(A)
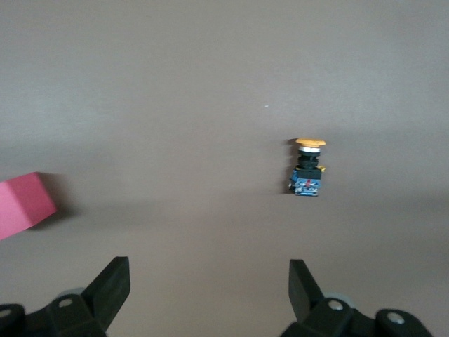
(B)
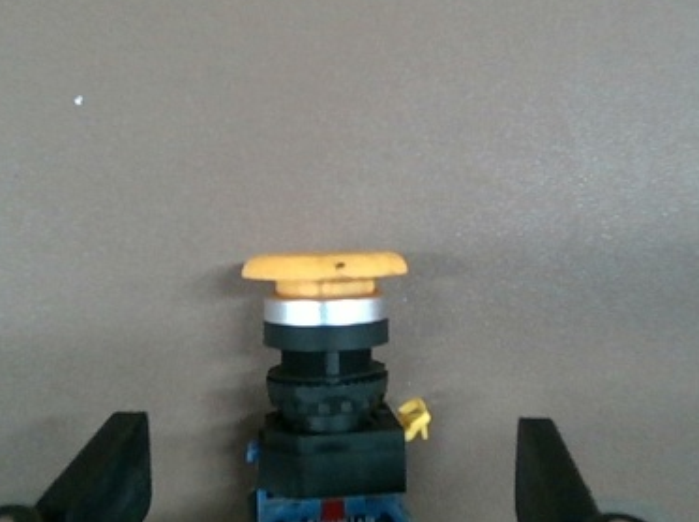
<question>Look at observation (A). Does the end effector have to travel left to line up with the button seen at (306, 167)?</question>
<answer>No.</answer>
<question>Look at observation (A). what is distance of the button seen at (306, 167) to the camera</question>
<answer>372 millimetres.</answer>
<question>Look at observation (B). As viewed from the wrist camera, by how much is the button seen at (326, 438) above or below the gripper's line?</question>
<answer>9 millimetres up.</answer>
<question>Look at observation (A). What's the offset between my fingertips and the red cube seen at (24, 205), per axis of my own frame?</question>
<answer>221 millimetres left; 11 millimetres up; 145 millimetres forward.</answer>
